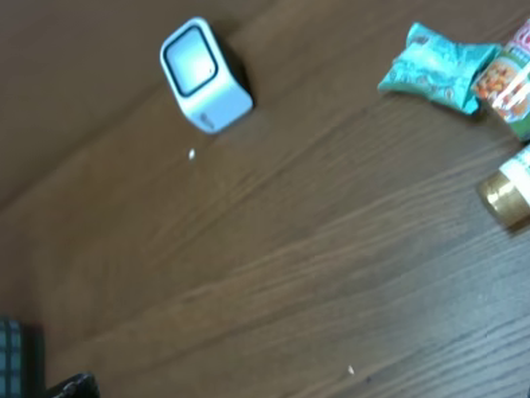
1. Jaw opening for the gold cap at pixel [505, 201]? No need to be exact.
Around 28mm across.
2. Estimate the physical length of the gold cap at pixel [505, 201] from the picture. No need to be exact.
About 46mm.
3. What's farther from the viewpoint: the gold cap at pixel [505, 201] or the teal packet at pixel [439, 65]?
Probably the teal packet.
